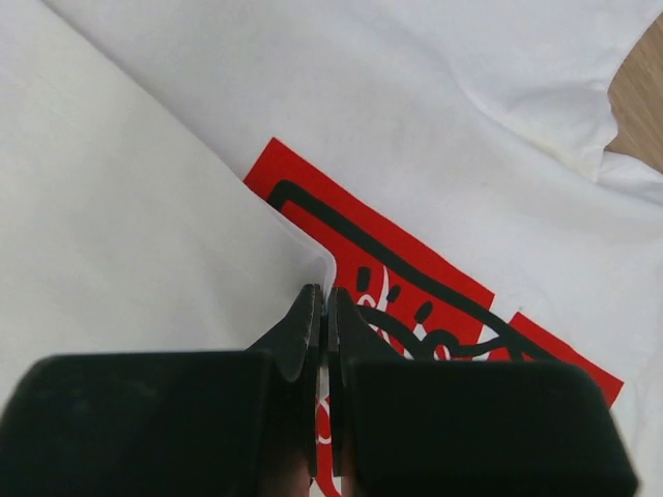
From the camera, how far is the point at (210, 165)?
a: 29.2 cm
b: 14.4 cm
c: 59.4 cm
b
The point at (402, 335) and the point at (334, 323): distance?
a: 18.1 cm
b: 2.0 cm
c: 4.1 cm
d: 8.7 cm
d
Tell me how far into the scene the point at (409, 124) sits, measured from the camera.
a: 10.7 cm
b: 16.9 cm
b
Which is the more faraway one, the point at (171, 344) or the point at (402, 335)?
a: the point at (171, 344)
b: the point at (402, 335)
b
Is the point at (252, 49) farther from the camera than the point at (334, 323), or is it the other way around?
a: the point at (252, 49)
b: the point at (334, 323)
a
